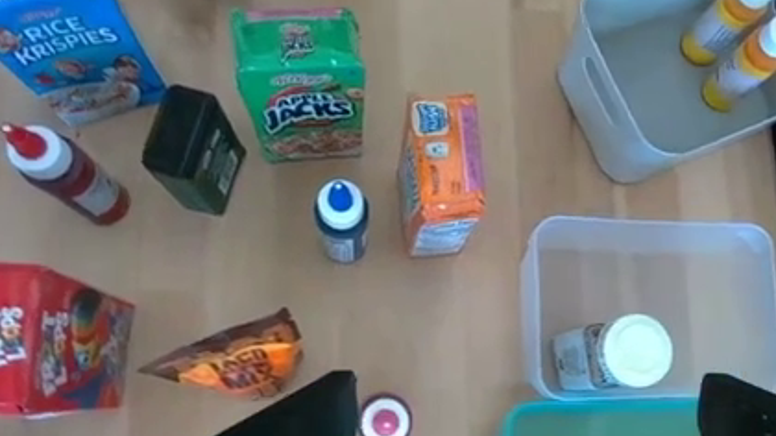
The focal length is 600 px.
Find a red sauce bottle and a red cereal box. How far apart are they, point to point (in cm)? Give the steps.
Red sauce bottle: at (56, 165), depth ≈ 33.9 cm
Red cereal box: at (39, 331), depth ≈ 30.3 cm
Difference across the image ≈ 9.4 cm
Depth difference = 33.9 - 30.3 = 3.6 cm
Distance = sqrt(difference across the image^2 + depth difference^2) = sqrt(9.4^2 + 3.6^2) = 10.1 cm
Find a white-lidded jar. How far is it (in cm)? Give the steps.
Position in the image: (614, 353)
Edges: (611, 322), (614, 387)
Size in pixels = sqrt((614 - 611)^2 + (387 - 322)^2) = 65 px
Actual size ≈ 4.0 cm
Distance from the camera = focal length * actual size / size in pixels = 600 * 4.0 / 65 = 36.9 cm
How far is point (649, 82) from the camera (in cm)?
52.4
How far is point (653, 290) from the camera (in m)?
0.493
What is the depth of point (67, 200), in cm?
37.1
